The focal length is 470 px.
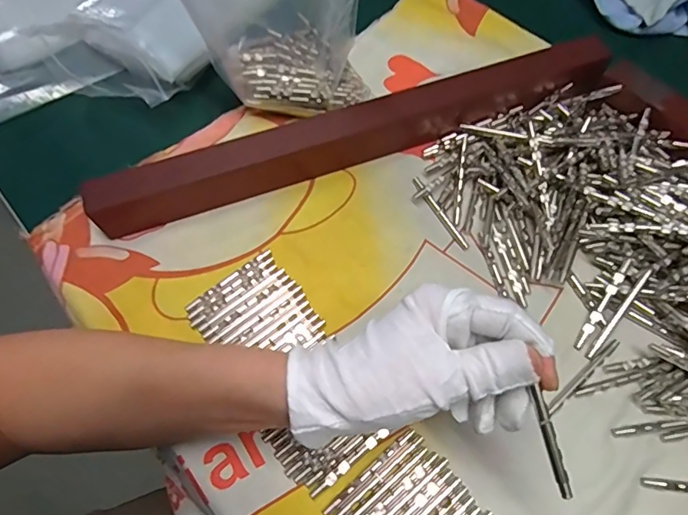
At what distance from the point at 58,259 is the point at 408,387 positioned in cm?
27.2

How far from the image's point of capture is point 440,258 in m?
0.33

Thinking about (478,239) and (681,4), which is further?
(681,4)

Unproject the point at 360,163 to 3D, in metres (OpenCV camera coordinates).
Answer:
(0.013, -0.074, 0.372)

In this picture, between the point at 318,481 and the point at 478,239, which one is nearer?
the point at 318,481

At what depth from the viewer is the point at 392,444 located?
27.7 cm

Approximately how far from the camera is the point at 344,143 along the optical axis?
1.157ft

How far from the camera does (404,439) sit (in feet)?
0.91

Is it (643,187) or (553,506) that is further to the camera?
(643,187)

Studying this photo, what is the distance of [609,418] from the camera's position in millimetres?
281

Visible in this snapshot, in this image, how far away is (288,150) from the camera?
0.34 meters

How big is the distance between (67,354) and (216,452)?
10.0 cm

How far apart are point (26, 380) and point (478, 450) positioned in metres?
0.26

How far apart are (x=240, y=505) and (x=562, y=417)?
0.20m

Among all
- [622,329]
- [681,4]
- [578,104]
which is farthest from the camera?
[681,4]

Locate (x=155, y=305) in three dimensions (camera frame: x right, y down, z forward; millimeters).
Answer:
(-127, 32, 322)

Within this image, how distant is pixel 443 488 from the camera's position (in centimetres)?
26.6

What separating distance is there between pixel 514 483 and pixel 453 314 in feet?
0.42

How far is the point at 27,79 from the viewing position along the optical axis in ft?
1.35

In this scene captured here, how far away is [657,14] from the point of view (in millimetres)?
398

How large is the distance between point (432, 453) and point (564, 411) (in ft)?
0.28

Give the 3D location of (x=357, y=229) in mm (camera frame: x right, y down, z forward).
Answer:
(10, -21, 345)

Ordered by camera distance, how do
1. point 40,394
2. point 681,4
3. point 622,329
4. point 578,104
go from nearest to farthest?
point 40,394 < point 622,329 < point 578,104 < point 681,4
